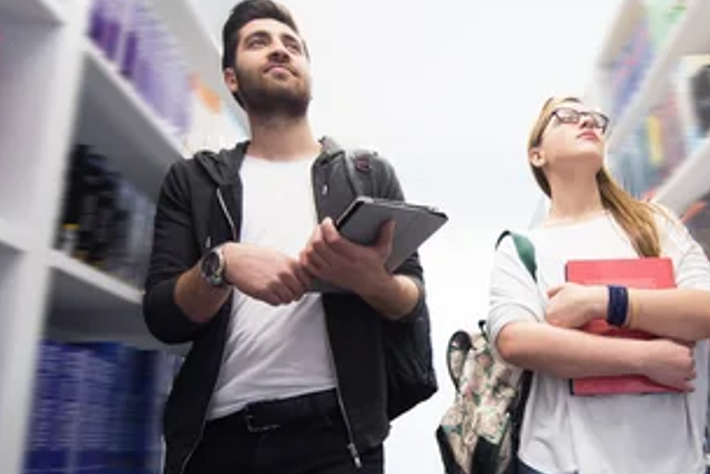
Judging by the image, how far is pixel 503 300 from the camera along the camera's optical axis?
41.6 inches

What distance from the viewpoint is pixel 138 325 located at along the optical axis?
1.55m

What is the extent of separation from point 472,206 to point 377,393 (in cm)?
453

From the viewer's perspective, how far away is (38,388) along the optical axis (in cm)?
108

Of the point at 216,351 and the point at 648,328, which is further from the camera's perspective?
the point at 216,351

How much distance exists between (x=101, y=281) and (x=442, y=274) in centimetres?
446

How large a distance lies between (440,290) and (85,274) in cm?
447

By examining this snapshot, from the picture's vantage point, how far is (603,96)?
2.47 meters

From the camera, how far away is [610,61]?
2.44m

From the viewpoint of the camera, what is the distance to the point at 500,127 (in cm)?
428

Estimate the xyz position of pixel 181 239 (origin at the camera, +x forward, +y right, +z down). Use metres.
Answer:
(1.22, -0.32, 0.01)

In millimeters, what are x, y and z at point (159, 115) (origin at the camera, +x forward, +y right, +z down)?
(1624, -453, -286)

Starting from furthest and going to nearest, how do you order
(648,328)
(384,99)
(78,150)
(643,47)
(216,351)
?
(384,99) → (643,47) → (78,150) → (216,351) → (648,328)

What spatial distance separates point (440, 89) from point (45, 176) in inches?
122

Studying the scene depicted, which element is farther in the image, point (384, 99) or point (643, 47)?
point (384, 99)

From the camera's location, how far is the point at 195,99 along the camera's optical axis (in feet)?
6.03

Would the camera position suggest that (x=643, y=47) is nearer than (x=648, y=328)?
No

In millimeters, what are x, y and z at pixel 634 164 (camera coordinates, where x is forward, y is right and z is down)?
(2053, 1061, -281)

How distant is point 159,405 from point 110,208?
0.45 metres

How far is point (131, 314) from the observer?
1.48 metres

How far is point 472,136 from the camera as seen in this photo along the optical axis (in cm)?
444

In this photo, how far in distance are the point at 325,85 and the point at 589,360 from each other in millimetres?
3225

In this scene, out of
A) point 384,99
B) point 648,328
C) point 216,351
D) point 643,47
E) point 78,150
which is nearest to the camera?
point 648,328
